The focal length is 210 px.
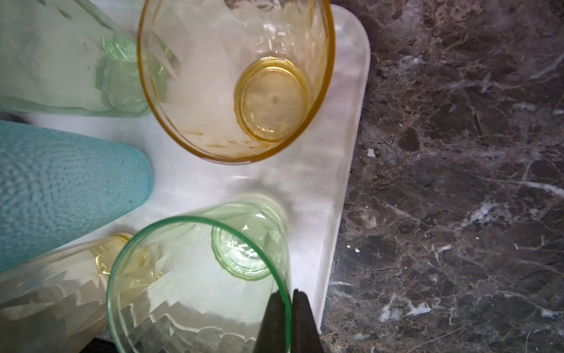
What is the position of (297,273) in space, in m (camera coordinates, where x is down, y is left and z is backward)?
(0.082, -0.014, -0.188)

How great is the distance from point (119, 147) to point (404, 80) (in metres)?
0.232

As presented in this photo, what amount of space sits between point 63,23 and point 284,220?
0.565ft

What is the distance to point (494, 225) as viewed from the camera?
164 mm

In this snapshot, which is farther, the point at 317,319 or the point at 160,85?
the point at 317,319

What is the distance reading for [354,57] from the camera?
161 millimetres

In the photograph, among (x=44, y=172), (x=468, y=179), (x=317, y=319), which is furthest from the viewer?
(x=317, y=319)

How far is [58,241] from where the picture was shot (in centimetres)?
12.7

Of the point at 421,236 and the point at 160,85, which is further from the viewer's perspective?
the point at 421,236

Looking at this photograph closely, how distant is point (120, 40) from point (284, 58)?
0.113 metres

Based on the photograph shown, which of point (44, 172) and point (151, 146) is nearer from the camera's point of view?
point (44, 172)

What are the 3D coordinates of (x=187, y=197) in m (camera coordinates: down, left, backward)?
(0.019, 0.087, -0.196)

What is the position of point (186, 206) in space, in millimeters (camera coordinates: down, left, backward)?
(26, 88, -197)

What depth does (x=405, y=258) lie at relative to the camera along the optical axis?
0.581 ft

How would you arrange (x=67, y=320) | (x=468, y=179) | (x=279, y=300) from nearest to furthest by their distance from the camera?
(x=279, y=300) < (x=67, y=320) < (x=468, y=179)

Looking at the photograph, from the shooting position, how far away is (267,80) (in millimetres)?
173

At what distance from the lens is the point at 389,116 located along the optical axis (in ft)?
0.549

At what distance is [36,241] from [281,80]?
176 mm

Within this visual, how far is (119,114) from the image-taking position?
0.552 feet

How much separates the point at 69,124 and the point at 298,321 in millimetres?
264

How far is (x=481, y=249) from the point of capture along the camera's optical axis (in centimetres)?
16.8

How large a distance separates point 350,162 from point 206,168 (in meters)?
0.123

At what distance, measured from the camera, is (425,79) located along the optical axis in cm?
16.1
